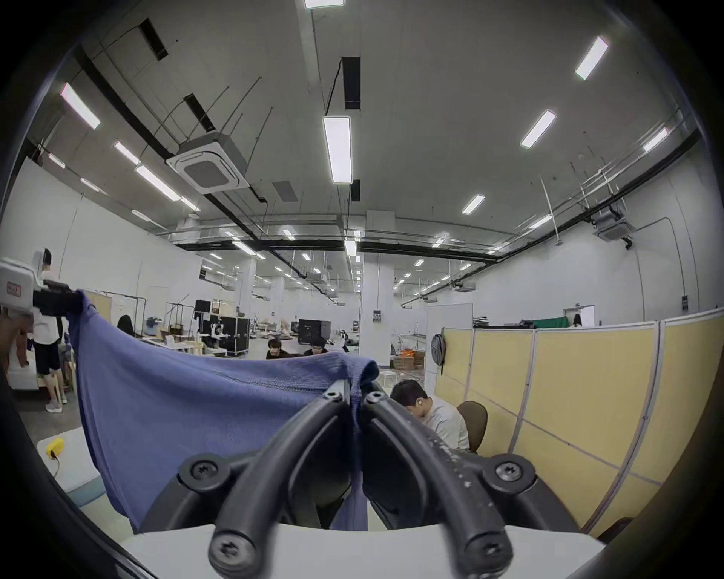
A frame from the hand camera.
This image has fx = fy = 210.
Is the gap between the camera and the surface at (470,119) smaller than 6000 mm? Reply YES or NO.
YES
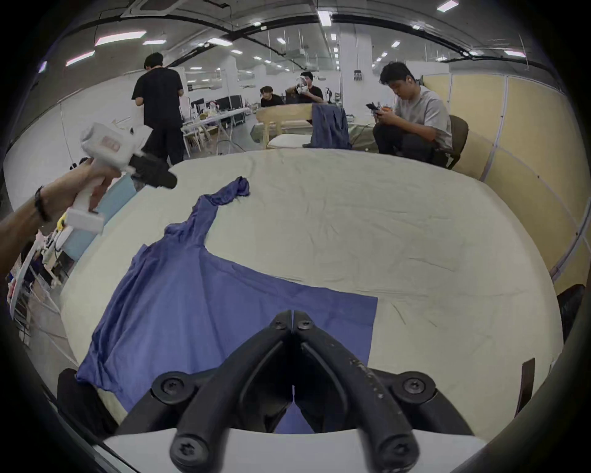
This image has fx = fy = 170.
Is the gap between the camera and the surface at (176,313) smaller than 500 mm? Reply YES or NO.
YES
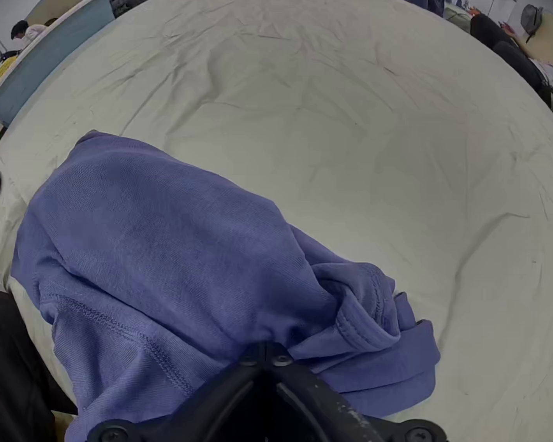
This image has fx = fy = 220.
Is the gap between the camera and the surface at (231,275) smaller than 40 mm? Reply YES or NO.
NO
